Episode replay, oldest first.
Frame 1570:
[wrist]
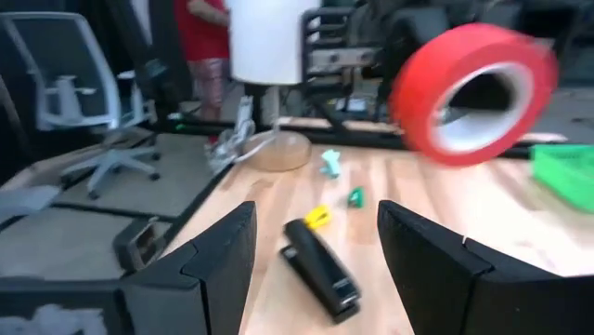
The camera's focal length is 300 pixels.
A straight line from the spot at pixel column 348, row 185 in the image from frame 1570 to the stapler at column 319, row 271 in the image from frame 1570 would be 26.0cm long.
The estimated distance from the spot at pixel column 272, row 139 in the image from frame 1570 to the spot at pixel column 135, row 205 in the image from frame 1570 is 180.4cm.
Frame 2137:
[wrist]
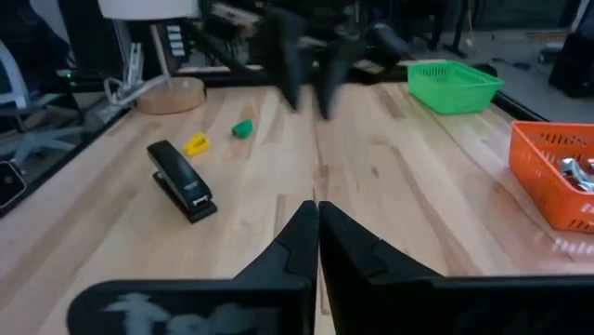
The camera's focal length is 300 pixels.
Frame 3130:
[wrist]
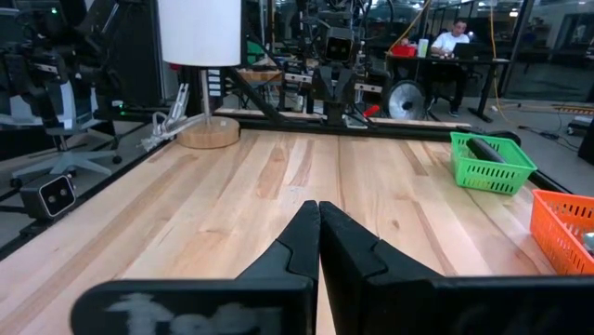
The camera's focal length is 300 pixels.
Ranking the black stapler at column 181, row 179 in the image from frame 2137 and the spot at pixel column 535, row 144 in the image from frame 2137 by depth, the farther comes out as the spot at pixel column 535, row 144 in the image from frame 2137.
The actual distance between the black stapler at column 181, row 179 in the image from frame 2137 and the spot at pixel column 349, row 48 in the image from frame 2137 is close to 21.9cm.
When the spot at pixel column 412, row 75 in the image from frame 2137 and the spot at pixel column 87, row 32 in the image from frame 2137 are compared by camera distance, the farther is the spot at pixel column 87, row 32 in the image from frame 2137.
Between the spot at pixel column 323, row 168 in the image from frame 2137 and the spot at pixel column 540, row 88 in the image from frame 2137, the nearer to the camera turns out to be the spot at pixel column 323, row 168 in the image from frame 2137.
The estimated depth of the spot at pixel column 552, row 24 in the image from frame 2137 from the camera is 401.4cm.
